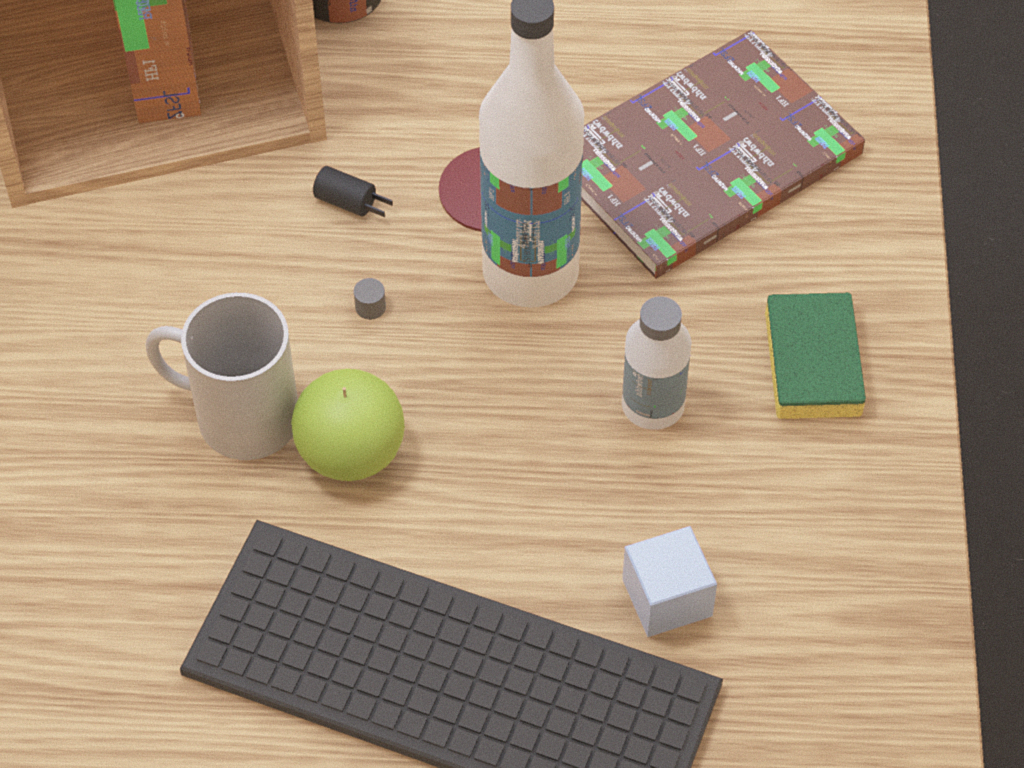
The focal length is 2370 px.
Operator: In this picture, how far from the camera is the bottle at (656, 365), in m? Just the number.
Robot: 1.71
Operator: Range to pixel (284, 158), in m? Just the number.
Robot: 1.93
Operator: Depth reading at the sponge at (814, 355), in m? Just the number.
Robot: 1.79
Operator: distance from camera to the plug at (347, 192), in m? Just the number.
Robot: 1.88
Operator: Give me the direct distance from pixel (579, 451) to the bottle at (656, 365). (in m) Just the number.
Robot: 0.10
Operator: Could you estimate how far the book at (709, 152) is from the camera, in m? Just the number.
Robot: 1.91
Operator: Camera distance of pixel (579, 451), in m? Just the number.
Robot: 1.77
